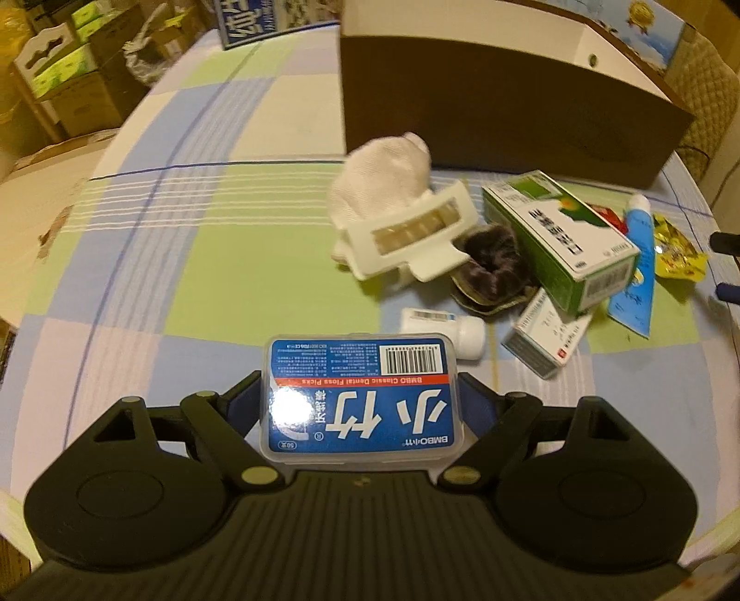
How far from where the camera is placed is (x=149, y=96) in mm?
372

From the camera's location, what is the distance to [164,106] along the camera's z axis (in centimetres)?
35.2

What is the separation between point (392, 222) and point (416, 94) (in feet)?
0.353

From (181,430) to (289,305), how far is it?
0.141 m

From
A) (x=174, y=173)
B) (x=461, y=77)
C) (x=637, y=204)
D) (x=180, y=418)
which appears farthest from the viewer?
(x=174, y=173)

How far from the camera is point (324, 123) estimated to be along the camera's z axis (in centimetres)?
31.4

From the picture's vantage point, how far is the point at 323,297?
0.734 feet

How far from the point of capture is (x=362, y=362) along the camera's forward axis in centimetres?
12.9

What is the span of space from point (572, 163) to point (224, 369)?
13.23 inches

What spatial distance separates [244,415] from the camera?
11.3cm

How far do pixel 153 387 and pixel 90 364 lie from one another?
0.068m

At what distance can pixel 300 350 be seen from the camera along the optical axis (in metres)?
0.131

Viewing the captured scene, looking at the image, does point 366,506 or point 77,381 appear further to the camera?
point 77,381

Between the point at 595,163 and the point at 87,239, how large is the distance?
1.630 ft

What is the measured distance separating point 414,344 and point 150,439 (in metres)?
0.099

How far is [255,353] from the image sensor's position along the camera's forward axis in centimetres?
20.5

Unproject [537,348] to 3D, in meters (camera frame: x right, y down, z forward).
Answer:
(0.100, 0.031, 0.177)

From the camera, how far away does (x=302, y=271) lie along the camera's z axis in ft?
0.766

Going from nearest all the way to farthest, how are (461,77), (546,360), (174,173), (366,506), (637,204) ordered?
(366,506) < (546,360) < (461,77) < (637,204) < (174,173)

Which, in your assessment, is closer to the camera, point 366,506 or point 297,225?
point 366,506

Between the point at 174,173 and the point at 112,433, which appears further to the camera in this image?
the point at 174,173

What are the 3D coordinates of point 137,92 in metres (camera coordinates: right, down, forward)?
(-0.783, -0.701, 0.857)

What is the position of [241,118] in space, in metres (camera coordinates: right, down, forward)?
(-0.132, -0.191, 0.326)
